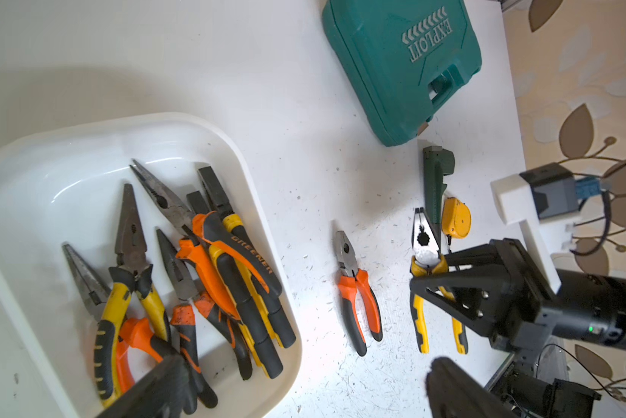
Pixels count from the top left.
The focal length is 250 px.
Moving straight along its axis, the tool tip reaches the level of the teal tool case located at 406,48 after 32.8 centimeters.
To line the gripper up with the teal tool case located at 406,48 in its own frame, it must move 13.2 centimeters up.
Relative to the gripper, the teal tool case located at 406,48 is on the right.
